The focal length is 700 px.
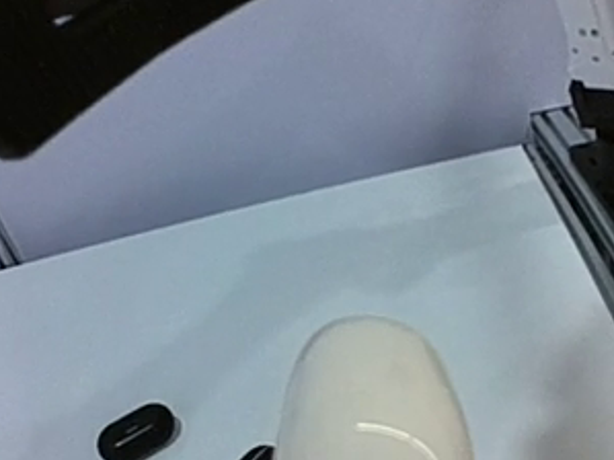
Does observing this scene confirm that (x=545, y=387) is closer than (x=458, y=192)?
Yes

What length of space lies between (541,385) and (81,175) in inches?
25.23

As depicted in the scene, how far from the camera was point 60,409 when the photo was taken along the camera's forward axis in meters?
0.603

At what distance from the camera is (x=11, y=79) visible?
6.7cm

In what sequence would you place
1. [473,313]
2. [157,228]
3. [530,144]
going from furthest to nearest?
[157,228] > [530,144] > [473,313]

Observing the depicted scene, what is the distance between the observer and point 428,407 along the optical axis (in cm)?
7.6

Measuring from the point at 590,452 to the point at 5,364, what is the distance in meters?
0.581

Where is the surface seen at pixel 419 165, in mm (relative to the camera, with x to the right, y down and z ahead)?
(140, -81, 864)

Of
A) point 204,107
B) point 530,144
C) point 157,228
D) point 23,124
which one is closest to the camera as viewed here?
point 23,124

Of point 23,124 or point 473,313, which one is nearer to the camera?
point 23,124

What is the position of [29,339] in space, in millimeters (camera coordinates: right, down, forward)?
(-304, 117, 719)

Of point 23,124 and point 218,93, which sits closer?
point 23,124

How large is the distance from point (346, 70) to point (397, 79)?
0.201 ft

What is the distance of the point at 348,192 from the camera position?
2.604 ft

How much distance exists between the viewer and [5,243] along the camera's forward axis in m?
0.928

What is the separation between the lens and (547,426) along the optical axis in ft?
1.447

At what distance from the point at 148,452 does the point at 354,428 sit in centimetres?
49.6

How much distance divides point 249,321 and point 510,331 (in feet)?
0.780

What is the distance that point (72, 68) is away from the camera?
75mm

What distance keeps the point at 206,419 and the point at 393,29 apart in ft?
1.578

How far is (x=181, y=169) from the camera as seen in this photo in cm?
87.2

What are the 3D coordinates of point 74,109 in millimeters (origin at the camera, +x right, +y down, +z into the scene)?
(-26, -14, 76)

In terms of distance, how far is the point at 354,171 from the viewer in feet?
2.848
